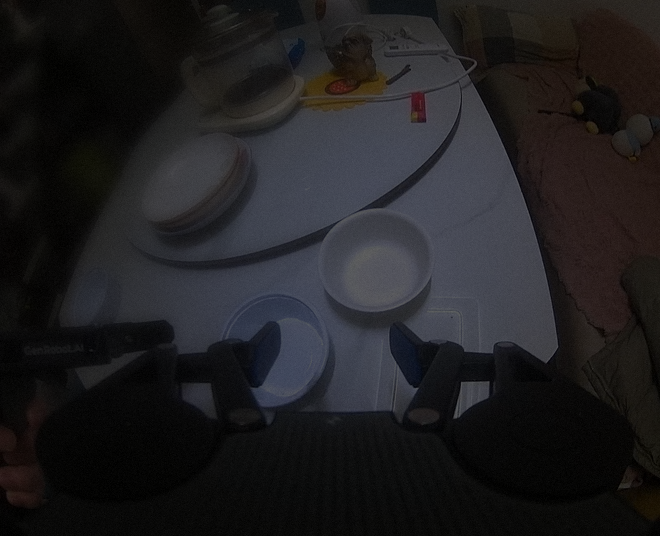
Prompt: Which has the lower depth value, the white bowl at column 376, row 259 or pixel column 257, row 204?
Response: The white bowl at column 376, row 259.

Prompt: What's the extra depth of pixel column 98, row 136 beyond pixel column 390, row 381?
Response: 1577 millimeters.

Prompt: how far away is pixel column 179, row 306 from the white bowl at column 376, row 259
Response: 279 millimeters.

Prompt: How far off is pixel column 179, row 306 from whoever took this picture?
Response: 389 millimeters.

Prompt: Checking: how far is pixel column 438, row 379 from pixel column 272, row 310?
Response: 291 millimeters.

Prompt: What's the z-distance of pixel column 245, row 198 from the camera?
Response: 436 millimeters.

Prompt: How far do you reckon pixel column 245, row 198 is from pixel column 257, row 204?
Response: 27 millimeters.

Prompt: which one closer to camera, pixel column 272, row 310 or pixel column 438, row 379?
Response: Pixel column 438, row 379.

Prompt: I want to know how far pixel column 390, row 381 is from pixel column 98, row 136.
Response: 2796 millimeters.

